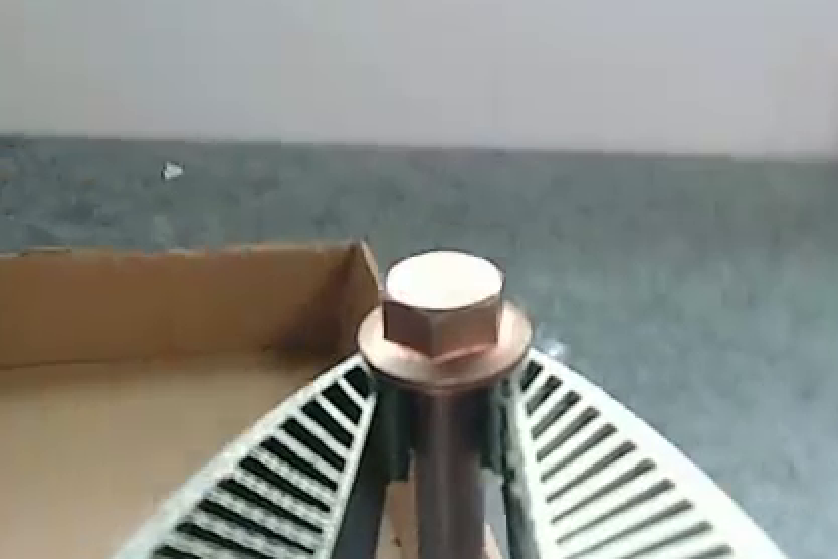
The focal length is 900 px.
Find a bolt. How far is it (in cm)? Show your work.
Position in the image: (441, 326)
Endpoints: (382, 307), (503, 307)
Size in pixels = 503 − 382 = 121 px
True size ≈ 1.5 cm
Depth = focal length × true size ÷ size in pixels = 900 × 1.5 ÷ 121 = 11.2 cm
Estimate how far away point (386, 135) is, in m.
0.516
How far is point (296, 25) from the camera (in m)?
0.461
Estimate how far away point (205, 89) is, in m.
0.466
